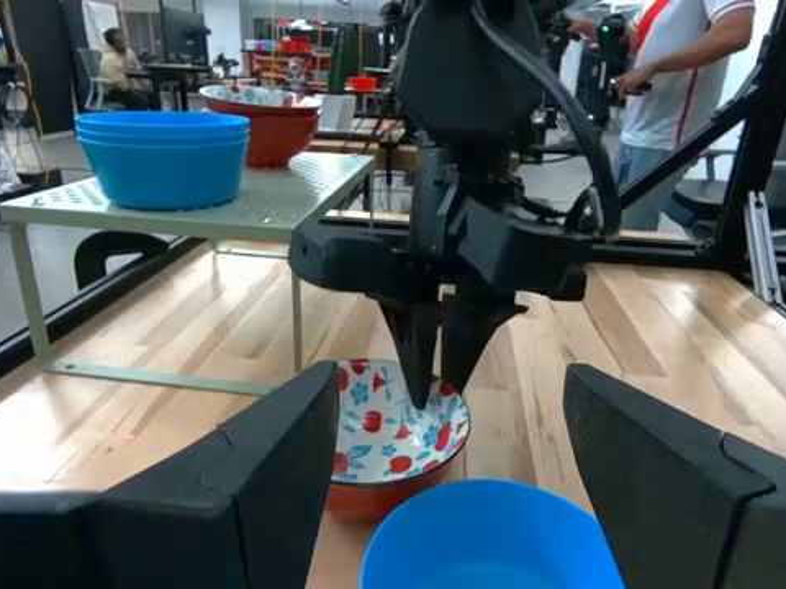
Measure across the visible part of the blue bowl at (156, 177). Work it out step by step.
Physical size ≈ 4.5 cm
Opposite edges: (164, 147), (165, 211)
Size in the image = √((165 − 164)² + (211 − 147)²) = 64 px
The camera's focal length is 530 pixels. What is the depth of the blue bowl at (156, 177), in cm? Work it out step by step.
Distance from the camera = focal length × physical size / size in the image = 530 × 4.5 / 64 = 37.3 cm
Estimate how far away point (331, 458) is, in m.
0.097
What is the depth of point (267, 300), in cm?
58.5
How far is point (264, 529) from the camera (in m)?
0.065
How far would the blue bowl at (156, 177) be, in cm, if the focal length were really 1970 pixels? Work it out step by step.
Distance from the camera = focal length × physical size / size in the image = 1970 × 4.5 / 64 = 138.5 cm
